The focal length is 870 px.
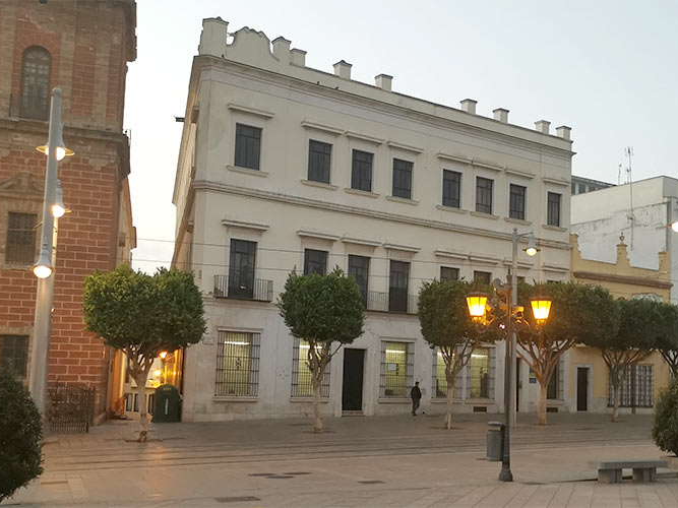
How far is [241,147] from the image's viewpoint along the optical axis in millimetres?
33443

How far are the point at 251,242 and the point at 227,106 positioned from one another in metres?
5.19

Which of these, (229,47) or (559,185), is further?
(559,185)

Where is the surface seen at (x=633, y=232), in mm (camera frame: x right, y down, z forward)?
(17877, -1327, 52442)

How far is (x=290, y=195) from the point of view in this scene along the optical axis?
34263mm

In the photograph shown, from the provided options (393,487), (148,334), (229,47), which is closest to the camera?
(393,487)

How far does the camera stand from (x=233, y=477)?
1670 centimetres

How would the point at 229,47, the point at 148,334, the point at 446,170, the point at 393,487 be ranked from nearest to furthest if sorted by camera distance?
the point at 393,487 → the point at 148,334 → the point at 229,47 → the point at 446,170

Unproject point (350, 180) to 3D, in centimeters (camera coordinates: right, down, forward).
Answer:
(46, -305, 3610)

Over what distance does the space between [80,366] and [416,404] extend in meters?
14.5

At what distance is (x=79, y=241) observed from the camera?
27576 mm

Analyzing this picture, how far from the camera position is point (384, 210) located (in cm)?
3699

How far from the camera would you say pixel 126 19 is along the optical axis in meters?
29.3

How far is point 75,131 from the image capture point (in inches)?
1085

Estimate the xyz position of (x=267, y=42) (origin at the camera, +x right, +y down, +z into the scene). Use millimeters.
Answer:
(-2778, -8284, 34227)

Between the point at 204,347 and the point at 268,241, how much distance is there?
15.7 feet

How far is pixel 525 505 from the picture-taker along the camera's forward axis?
42.8ft

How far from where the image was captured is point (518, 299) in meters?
33.9

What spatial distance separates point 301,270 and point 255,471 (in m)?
17.2

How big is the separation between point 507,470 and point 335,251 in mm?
19999

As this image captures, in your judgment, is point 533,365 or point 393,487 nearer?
point 393,487

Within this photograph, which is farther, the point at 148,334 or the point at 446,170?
the point at 446,170

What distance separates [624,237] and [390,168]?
71.4ft
